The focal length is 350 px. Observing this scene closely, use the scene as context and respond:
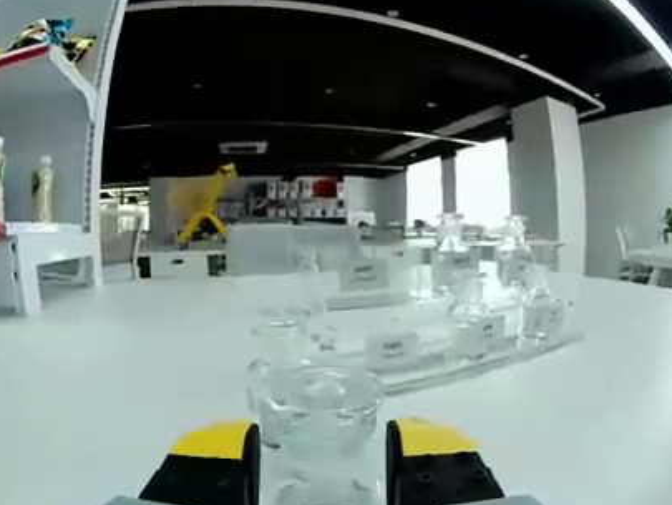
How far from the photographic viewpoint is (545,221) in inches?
151.79

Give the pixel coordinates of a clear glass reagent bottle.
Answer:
(322, 487)

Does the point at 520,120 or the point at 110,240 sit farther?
the point at 520,120

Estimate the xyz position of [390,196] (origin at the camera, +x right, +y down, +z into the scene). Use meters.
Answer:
(0.921, -0.929, 5.792)

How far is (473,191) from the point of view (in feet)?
17.30

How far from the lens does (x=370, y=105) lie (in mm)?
4563

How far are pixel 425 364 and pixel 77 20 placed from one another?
48.39 inches

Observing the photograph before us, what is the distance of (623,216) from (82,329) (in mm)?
5586

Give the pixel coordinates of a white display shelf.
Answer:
(29, 97)

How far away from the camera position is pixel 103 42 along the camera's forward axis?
705 mm

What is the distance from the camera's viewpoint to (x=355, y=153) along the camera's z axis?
5648 millimetres

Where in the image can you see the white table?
(642, 429)

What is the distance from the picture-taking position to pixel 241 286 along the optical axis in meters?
0.87

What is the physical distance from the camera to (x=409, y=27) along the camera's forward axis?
2613mm

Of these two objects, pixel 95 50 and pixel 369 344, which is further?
pixel 95 50

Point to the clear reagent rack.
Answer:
(452, 333)

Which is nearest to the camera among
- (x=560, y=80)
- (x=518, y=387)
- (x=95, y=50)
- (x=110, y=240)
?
(x=518, y=387)

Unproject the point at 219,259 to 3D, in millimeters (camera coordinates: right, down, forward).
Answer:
(-803, 52, 2341)

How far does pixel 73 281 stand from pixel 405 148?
5.33m

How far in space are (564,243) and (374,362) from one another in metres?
4.17

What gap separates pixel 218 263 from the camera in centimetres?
233.2
